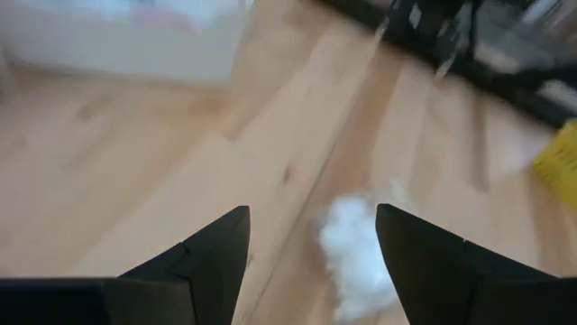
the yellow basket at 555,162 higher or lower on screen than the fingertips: higher
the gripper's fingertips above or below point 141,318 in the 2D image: above
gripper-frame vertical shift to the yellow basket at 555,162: down by 5.4 centimeters
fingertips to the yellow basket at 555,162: 36.7 centimeters
